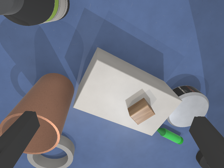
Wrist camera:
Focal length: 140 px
What's the distance from my viewpoint to the point at (99,24)?
220 mm
How far from the camera would you say the box at pixel (122,91) is?
198 mm
Please give distance of the mug at pixel (47,107) from the block at pixel (140,111).
121 mm
Need depth of the block at pixel (140,111) from the camera.
192 mm
Need depth of the can at pixel (188,106) from the camera.
266 mm
between the marker at pixel (170,135) and the mug at pixel (47,107) which is further from camera
the marker
Please tell me the depth of the point at (87,93) as seen from the camera.
194 mm
Which one's nearer, the point at (81,40) or the point at (216,71)?
the point at (81,40)
